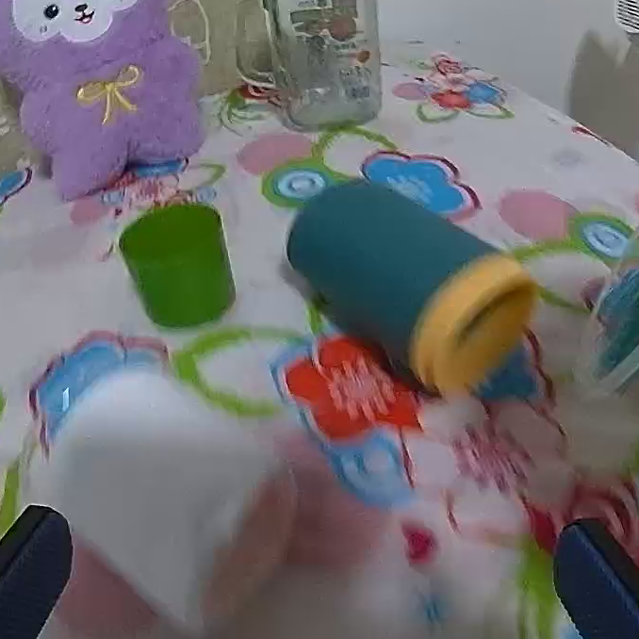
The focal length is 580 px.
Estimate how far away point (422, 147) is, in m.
0.385
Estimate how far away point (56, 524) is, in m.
0.103
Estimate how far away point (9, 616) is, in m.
0.081
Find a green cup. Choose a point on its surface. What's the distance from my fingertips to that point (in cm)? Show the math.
Where the fingertips would meet: pixel (308, 497), depth ≈ 13.1 cm
Green cup: pixel (201, 286), depth ≈ 27.5 cm
Ahead = object depth − fingertip depth = 27.5 − 13.1 = 14.4 cm
Right of the fingertips ≈ -5.2 cm
Down from the fingertips ≈ -6.3 cm
Straight-line distance = √(ahead² + right² + down²) = √(14.4² + (-5.2)² + (-6.3)²) = 16.6 cm
